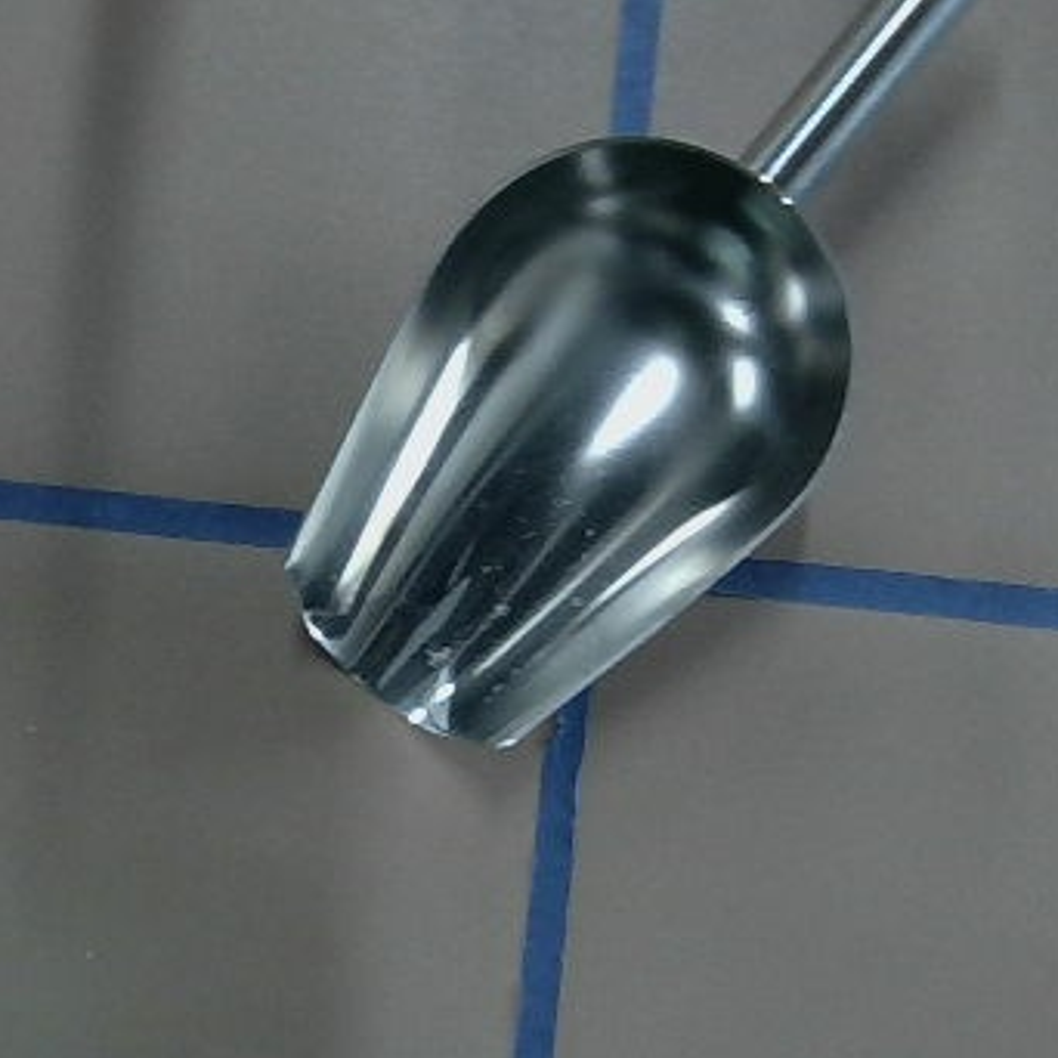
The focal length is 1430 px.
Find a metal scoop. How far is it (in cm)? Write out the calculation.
Location: (601, 406)
Endpoints: (533, 168), (846, 342)
Size in the image = sqrt((846 - 533)^2 + (342 - 168)^2) = 358 px
Physical size ≈ 8.0 cm
Distance from the camera = focal length * physical size / size in the image = 1430 * 8.0 / 358 = 32.0 cm
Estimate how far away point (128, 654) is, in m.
0.358
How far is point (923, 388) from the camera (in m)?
0.351
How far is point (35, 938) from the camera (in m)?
0.357
